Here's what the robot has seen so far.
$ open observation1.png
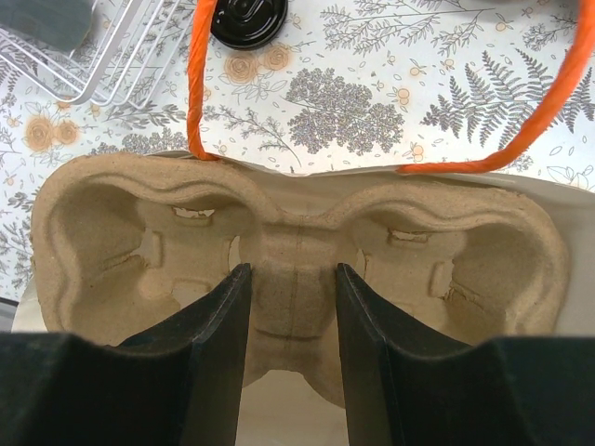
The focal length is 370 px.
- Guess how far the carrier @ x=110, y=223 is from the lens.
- Approximately 0.162m
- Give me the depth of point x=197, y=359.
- Approximately 0.066m
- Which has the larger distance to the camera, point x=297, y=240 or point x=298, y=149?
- Point x=298, y=149
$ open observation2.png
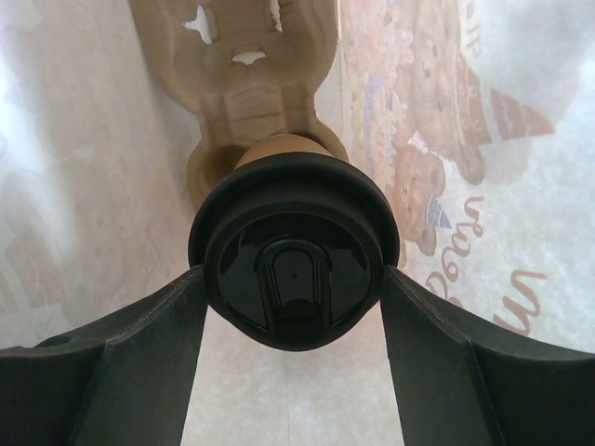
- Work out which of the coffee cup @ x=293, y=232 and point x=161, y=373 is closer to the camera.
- Point x=161, y=373
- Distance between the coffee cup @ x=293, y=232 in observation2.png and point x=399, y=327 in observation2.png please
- Approximately 0.048m
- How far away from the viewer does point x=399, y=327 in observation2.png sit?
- Approximately 0.118m
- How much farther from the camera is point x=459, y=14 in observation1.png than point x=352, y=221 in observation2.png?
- 0.228m
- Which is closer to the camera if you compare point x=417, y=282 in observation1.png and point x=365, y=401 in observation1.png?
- Point x=365, y=401 in observation1.png
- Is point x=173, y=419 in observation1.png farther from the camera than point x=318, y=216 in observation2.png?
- No
